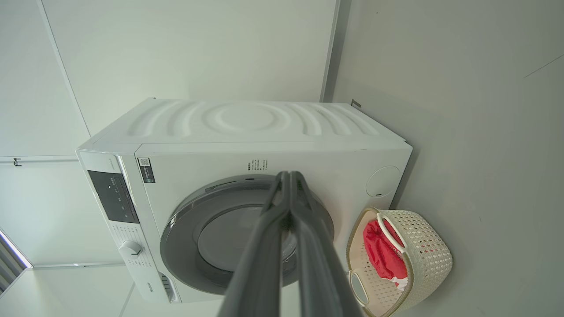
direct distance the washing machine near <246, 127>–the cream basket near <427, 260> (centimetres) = 50
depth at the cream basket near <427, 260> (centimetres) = 43
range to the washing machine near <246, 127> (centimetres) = 54
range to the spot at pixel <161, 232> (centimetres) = 52
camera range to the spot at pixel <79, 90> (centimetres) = 82
